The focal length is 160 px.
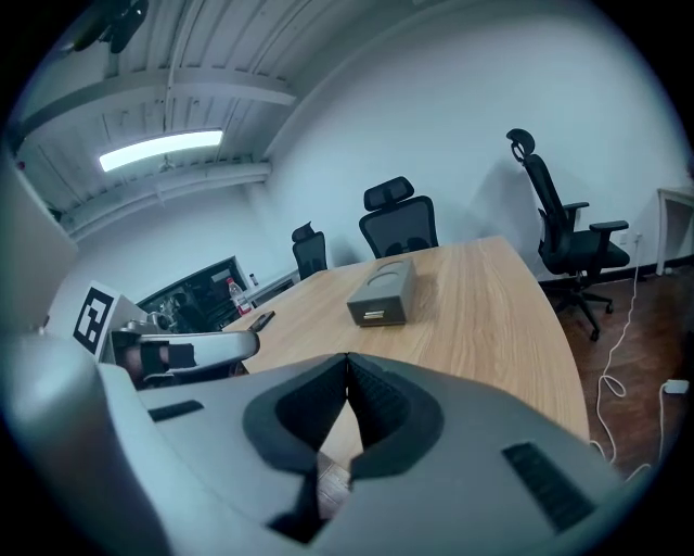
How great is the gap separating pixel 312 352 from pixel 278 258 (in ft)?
10.067

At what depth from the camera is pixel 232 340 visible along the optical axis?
11.6 cm

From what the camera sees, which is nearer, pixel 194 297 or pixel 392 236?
pixel 392 236

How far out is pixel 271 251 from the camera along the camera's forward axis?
2884mm

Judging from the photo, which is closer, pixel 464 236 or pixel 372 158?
pixel 464 236

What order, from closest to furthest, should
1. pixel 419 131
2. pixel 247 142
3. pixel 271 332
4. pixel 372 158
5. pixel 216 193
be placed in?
pixel 271 332, pixel 419 131, pixel 372 158, pixel 247 142, pixel 216 193

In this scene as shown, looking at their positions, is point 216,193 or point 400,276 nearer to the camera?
point 400,276

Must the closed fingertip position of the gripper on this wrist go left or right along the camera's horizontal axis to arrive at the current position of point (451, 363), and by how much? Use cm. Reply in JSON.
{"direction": "right", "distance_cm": 14.9}

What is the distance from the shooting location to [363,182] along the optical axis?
60.33 inches

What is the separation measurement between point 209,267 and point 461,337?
3.136 m

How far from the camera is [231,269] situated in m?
2.460

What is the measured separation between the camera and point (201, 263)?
2076mm

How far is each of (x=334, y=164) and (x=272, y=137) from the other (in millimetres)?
1182

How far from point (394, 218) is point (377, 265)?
0.471 metres

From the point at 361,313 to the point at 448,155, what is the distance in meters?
1.460

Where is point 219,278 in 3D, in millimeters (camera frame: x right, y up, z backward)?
(-2116, -22, -2321)

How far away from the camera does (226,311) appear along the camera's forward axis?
2.342m

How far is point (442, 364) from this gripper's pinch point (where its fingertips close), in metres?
0.175

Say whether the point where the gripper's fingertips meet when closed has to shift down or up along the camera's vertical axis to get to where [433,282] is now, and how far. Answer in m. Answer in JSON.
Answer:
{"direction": "up", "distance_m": 0.038}

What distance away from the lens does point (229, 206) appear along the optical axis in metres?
2.339

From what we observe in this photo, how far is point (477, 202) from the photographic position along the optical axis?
102.6 cm

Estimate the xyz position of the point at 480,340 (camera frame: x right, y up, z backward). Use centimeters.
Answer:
(19.6, -9.3, -19.1)

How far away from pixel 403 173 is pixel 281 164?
1.851 meters

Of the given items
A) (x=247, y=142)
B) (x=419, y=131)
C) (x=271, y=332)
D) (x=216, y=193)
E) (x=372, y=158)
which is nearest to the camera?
(x=271, y=332)

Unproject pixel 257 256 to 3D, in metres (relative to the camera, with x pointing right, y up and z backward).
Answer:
(-1.597, 0.365, -2.702)

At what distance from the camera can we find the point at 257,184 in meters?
2.429

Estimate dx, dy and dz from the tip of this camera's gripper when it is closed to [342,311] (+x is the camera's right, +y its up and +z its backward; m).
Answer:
(-0.007, -0.046, -0.367)
